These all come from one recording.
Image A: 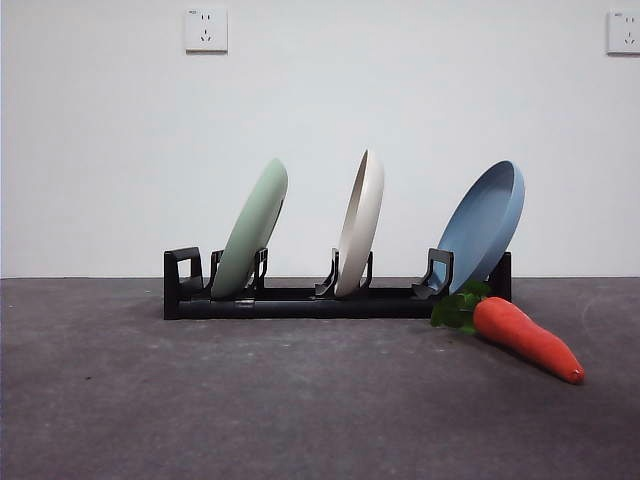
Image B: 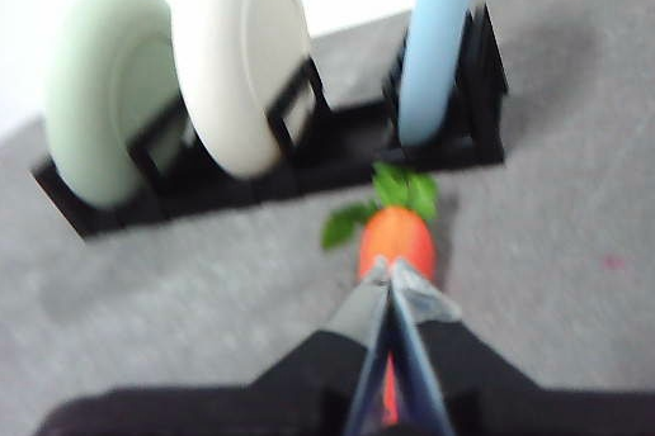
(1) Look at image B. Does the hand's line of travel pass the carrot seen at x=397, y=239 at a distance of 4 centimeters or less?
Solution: No.
